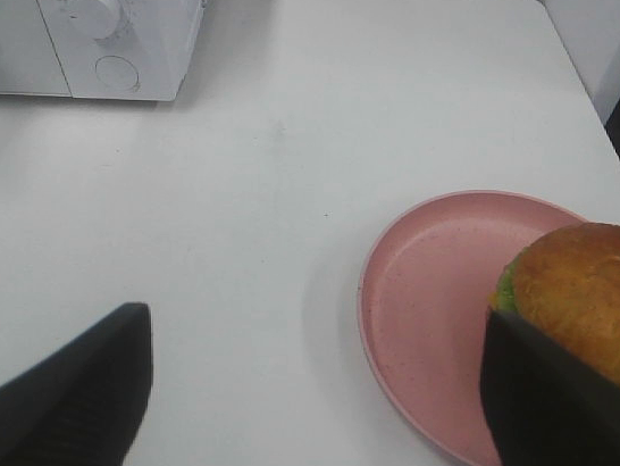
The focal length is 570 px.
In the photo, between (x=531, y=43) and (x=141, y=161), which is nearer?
(x=141, y=161)

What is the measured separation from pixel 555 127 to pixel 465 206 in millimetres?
160

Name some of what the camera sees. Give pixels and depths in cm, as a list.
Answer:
- pink plate (437,289): 40.8 cm
- burger (602,293): 30.0 cm

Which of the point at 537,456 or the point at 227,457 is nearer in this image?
the point at 537,456

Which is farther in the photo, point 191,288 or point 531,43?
point 531,43

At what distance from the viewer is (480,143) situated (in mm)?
509

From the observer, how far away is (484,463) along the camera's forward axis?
33.2cm

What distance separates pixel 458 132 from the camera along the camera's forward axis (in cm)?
51.8

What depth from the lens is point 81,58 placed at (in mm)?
470

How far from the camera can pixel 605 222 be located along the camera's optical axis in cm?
45.4

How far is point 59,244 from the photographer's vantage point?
0.433m

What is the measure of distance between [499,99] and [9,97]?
1.524ft

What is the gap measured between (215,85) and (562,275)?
368 millimetres

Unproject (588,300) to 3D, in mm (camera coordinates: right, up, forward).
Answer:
(148, -36, 304)

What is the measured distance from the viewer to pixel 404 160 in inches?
19.44

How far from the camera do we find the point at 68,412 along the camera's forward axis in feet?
0.270

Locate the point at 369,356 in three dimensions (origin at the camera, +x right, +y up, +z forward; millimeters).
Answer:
(37, -76, 355)

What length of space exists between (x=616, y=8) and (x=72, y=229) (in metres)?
0.517
